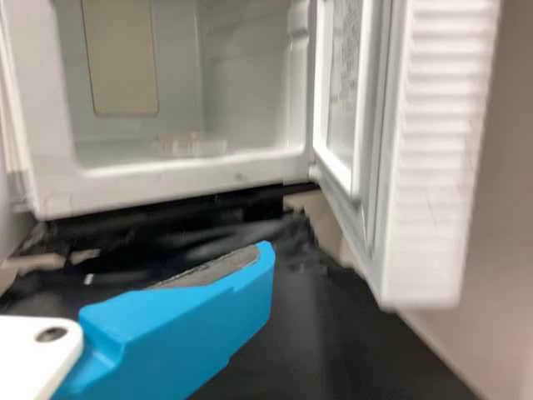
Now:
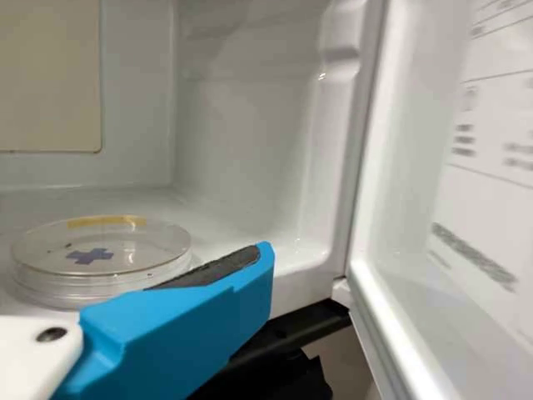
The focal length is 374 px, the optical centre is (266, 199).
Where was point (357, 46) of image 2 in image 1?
[307, 28]
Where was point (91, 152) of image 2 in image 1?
[152, 115]
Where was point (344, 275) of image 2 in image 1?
[313, 162]
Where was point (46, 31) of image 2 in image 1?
[121, 37]
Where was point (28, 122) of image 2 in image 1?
[115, 95]
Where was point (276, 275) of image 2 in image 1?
[272, 157]
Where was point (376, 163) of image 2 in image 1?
[323, 93]
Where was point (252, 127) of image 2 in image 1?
[254, 85]
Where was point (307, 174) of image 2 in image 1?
[288, 106]
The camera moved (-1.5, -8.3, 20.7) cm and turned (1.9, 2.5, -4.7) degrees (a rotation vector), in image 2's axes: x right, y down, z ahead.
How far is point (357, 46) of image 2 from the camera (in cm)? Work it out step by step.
Same point in image 1: (307, 28)
Lens distortion: small
Without the rotation = (307, 28) rotated by (-1.9, -2.5, 4.7) degrees = (303, 47)
Disparity in x = 303 − 357 = -54 px
Pixels from centre = 303 − 266 = 37 px
Depth = (focal length × move right − pixels from centre × move ahead) ÷ disparity = (374 × (-1.5) − 37 × 20.7) ÷ (-54) = (-561 − 765.9) ÷ (-54) = -1326.9 ÷ (-54) = 24.6 cm
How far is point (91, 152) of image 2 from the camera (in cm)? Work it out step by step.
Same point in image 1: (152, 115)
Lens distortion: small
Without the rotation = (152, 115) rotated by (-1.9, -2.5, 4.7) degrees = (142, 117)
Disparity in x = 142 − 91 = 51 px
Pixels from centre = 142 − 266 = -124 px
Depth = (focal length × move right − pixels from centre × move ahead) ÷ disparity = (374 × (-1.5) − (-124) × 20.7) ÷ 51 = (-561 − (-2566.8)) ÷ 51 = 2005.8 ÷ 51 = 39.3 cm
